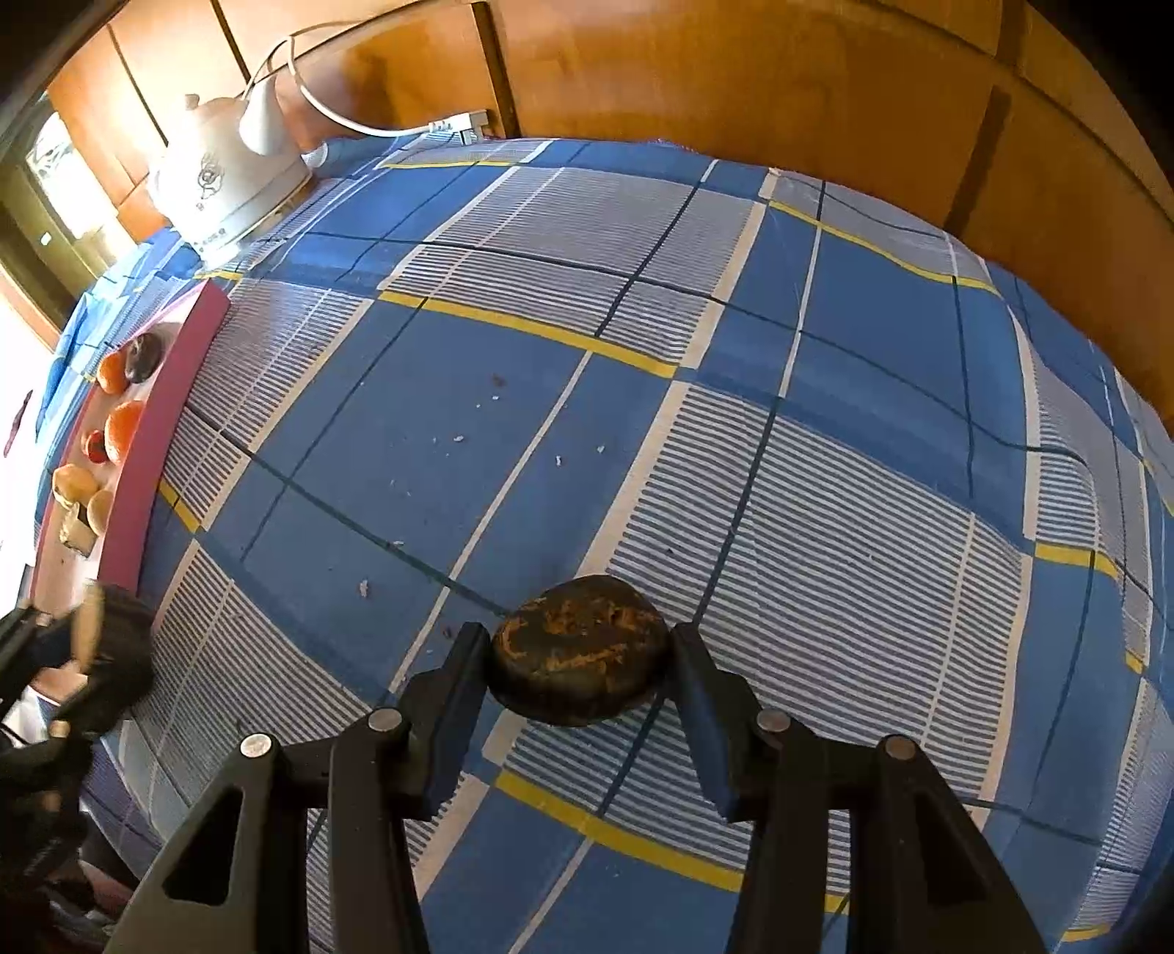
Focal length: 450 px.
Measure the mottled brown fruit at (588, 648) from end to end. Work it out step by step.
Actual size: about 4.7 cm
Opposite edges: (496, 697), (658, 613)
Apparent size = sqrt((658 - 496)^2 + (697 - 613)^2) = 182 px
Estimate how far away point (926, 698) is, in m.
0.109
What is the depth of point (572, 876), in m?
0.103
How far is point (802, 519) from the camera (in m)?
0.140
